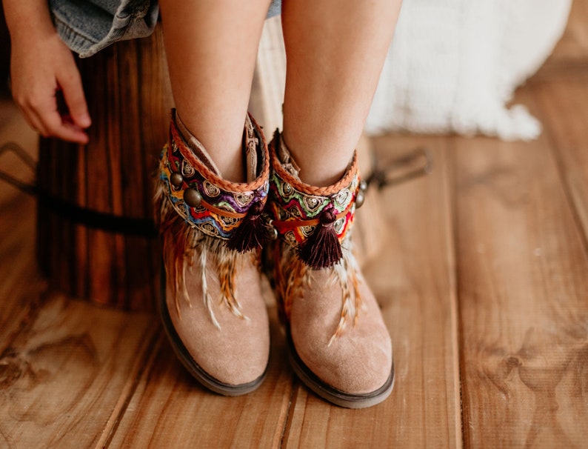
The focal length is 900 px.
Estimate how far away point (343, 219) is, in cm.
70.0
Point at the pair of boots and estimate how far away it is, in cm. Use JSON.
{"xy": [298, 273], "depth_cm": 71.9}
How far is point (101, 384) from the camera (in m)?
0.727
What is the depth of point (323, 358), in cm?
70.4
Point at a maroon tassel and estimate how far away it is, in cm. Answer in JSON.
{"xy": [321, 244], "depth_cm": 68.8}
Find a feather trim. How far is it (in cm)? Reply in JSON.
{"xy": [192, 253], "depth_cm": 70.5}
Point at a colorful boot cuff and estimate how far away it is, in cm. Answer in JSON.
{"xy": [216, 194], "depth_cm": 67.1}
